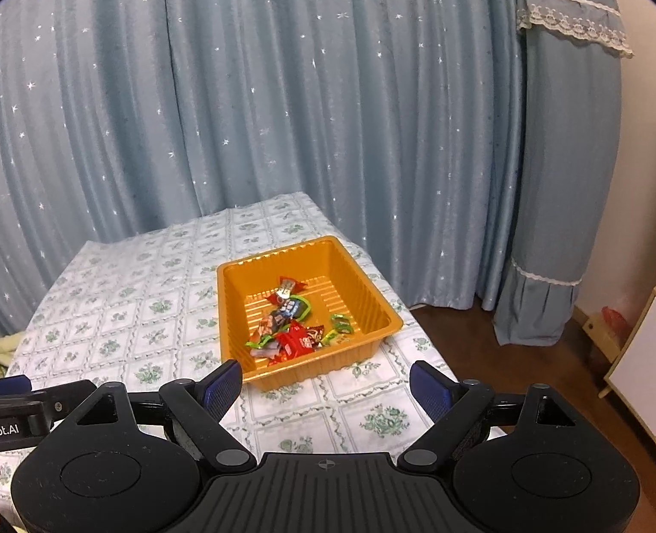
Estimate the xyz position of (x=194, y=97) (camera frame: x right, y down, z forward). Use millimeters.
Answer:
(-384, -500, 787)

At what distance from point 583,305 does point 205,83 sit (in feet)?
6.027

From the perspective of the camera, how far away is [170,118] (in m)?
0.783

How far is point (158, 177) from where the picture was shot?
0.856 meters

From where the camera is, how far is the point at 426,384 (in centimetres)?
10.9

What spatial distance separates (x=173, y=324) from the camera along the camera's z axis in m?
0.512

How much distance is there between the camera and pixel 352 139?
104.3 centimetres

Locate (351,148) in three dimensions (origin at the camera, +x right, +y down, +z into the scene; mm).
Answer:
(80, -410, 1060)

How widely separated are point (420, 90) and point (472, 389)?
116.3 cm

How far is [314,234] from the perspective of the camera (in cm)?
71.2

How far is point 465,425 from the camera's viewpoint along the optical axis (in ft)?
0.213

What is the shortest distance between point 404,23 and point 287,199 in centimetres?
73.5

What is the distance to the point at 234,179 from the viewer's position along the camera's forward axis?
3.253 feet

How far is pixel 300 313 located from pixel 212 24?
35.33 inches

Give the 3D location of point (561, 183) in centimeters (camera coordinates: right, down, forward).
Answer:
(82.6, -31.0, 89.1)

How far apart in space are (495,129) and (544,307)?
2.551ft

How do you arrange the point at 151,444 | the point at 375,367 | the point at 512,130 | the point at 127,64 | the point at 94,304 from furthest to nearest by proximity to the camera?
the point at 512,130, the point at 127,64, the point at 94,304, the point at 375,367, the point at 151,444

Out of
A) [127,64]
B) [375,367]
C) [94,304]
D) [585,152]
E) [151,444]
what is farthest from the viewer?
[585,152]

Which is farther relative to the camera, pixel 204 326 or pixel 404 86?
pixel 404 86

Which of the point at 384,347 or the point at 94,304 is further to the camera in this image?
the point at 94,304

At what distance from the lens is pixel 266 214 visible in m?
0.867

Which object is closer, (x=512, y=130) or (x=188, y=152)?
(x=188, y=152)

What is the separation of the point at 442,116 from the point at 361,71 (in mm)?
386
